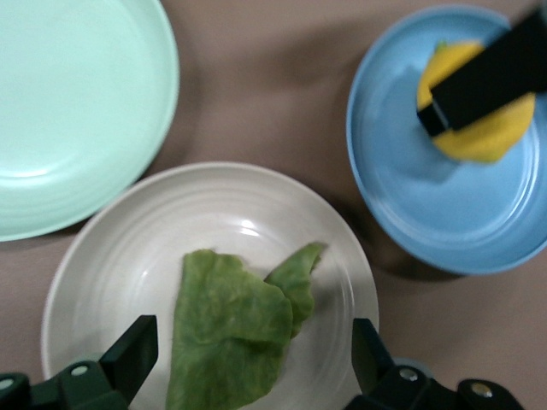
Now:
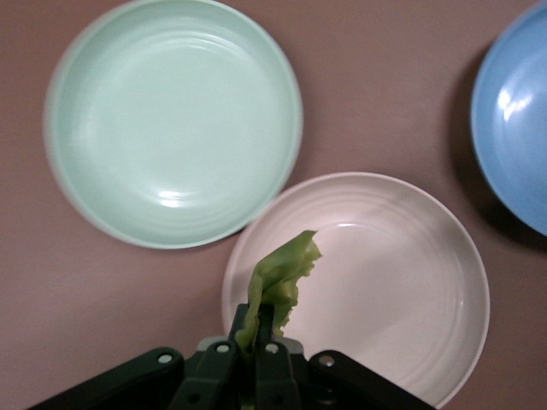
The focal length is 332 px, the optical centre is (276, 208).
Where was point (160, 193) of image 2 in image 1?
out of view
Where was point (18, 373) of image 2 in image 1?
out of view
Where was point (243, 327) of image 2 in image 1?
on the gripper
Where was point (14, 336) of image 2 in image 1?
out of view
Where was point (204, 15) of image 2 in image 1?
out of view
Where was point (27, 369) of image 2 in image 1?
out of view
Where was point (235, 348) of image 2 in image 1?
on the gripper
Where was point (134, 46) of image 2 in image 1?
out of view
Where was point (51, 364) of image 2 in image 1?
out of view
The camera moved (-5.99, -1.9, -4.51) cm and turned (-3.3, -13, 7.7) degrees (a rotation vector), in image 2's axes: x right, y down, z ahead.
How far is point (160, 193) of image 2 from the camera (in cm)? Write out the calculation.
Same point in image 1: out of view, so can't triangulate
Estimated depth ≈ 27.5 cm
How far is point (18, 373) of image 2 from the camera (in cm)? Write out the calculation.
Same point in image 1: out of view, so can't triangulate
Estimated depth ≈ 28.2 cm
